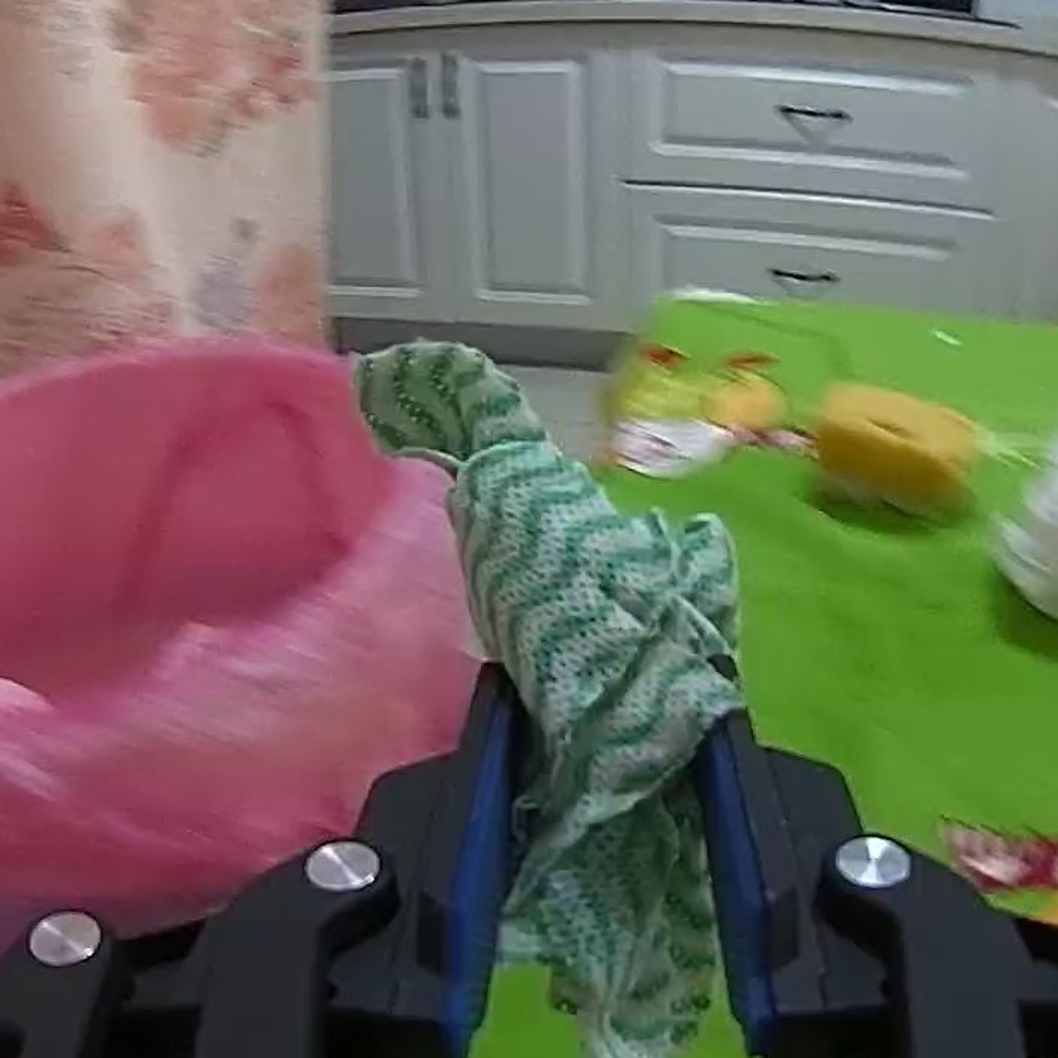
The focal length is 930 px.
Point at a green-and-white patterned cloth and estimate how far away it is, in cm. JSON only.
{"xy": [604, 633], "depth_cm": 10.8}
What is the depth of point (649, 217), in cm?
178.5
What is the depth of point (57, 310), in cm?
39.7
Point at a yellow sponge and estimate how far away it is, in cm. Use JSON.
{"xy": [893, 445], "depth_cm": 35.1}
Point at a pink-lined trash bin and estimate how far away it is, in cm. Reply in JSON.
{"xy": [87, 616], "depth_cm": 35.5}
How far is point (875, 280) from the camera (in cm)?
174.4
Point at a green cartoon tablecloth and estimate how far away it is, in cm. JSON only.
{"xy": [914, 678], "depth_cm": 28.0}
